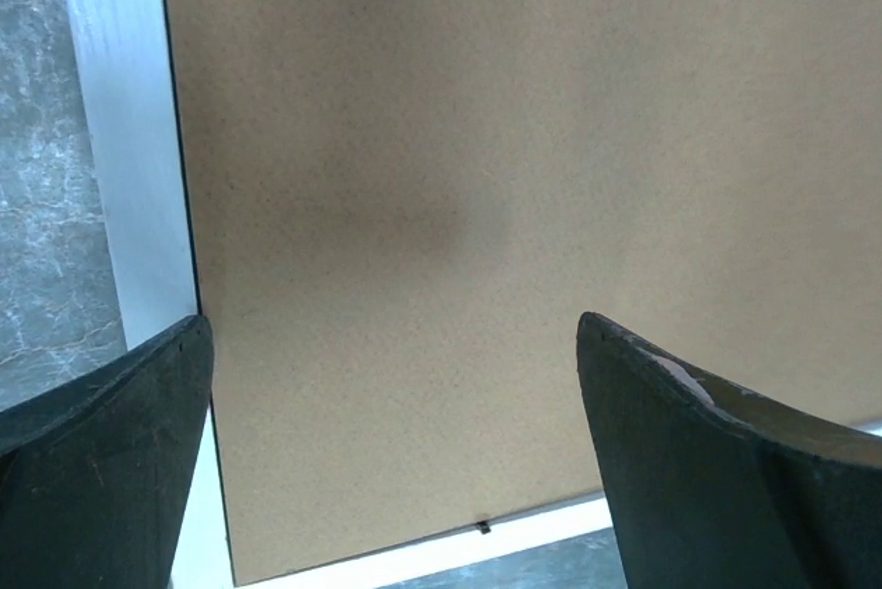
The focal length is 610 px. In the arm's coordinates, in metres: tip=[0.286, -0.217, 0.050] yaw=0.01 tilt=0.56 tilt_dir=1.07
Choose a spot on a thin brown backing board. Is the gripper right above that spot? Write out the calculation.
Thin brown backing board: pixel (538, 119)
Where the gripper would land: (370, 282)
Offset right in the image ≈ 0.049 m
Offset up in the image ≈ 0.045 m
Image right, in the arm's axes = (cos(yaw), sin(yaw)) = (cos(0.01), sin(0.01)) = (1.000, 0.010)
Image up, in the arm's axes = (-sin(yaw), cos(yaw)) = (-0.010, 1.000)
Move = offset right × image right + offset up × image up = 0.049 × (1.000, 0.010) + 0.045 × (-0.010, 1.000) = (0.049, 0.045) m
Goal = tip + move = (0.286, -0.217) + (0.049, 0.045) = (0.335, -0.172) m
Distance to move = √(0.049² + 0.045²) = 0.067 m
Lined up (within 0.02 m)? 0.067 ≥ 0.02, so no
